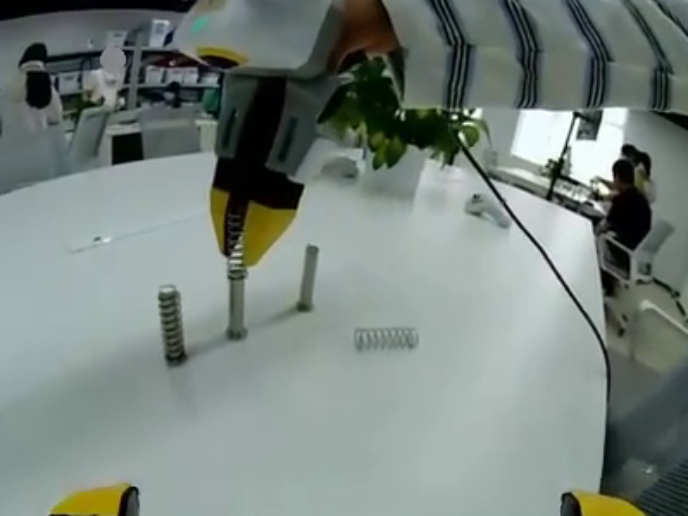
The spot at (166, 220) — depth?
499 millimetres

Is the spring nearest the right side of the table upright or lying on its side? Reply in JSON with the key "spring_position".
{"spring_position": "lying on its side"}

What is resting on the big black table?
The table is white, with metal pins and springs on it.

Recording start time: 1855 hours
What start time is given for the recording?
The recording start time is given as 1855 hours.

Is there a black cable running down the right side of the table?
Yes, a black cable runs down the right side of the table.

